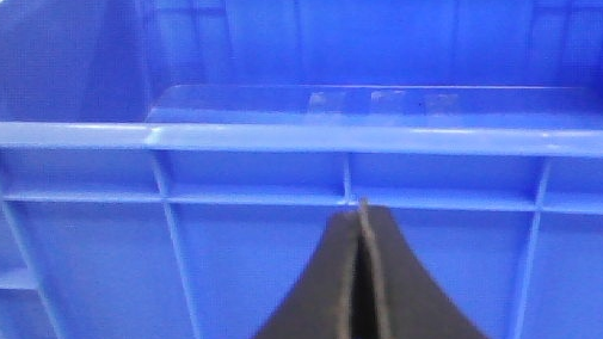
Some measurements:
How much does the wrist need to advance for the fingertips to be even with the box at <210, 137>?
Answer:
Approximately 3.3 inches.
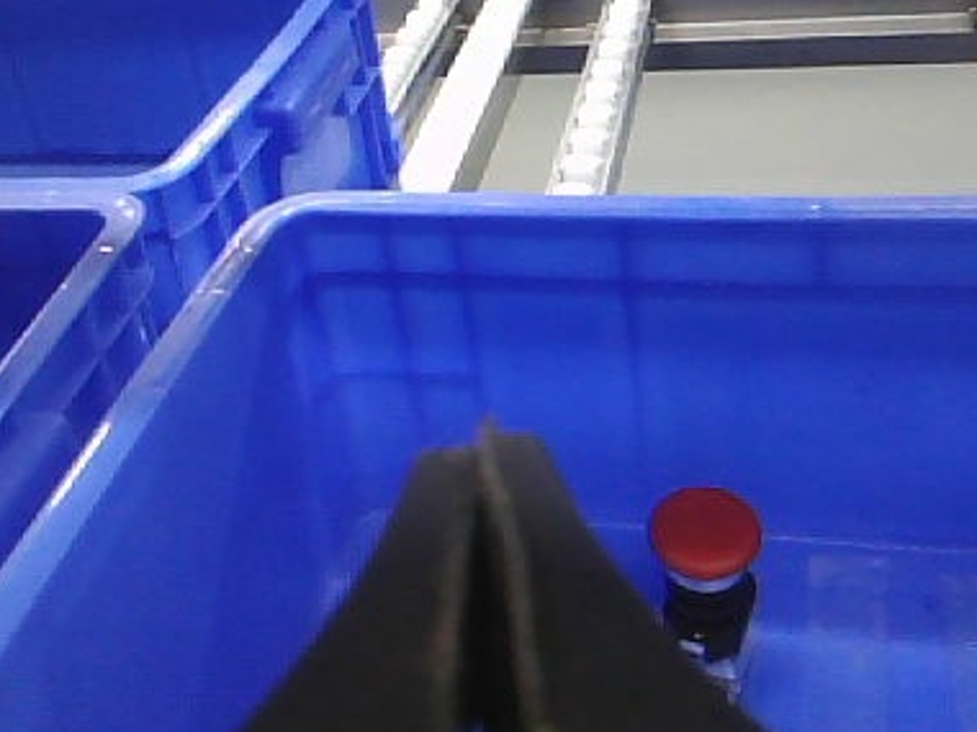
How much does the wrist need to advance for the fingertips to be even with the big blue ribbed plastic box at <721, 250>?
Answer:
Approximately 12.1 inches.
